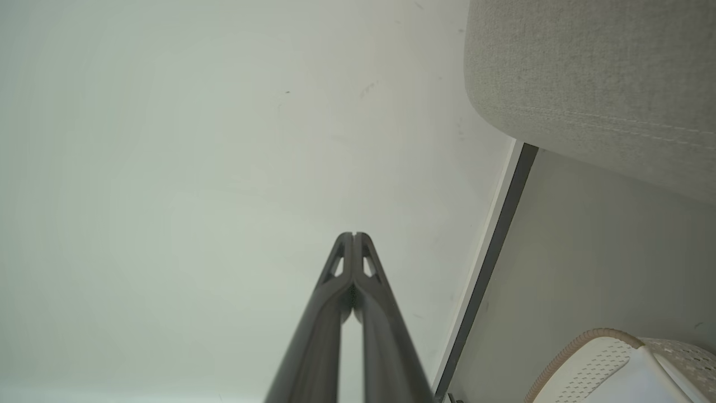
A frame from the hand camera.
In camera coordinates, the spot at <567, 265> has a depth of 55.3 centimeters.
In camera coordinates, the spot at <467, 139> has a depth of 62.8 centimeters.
In camera coordinates, the spot at <579, 329> has a depth of 51.5 centimeters.
In camera coordinates, the spot at <217, 79> has a depth of 54.8 centimeters.
In camera coordinates, the spot at <464, 221> has a depth of 72.0 centimeters.
In camera coordinates, the spot at <167, 233> has a depth of 68.5 centimeters.
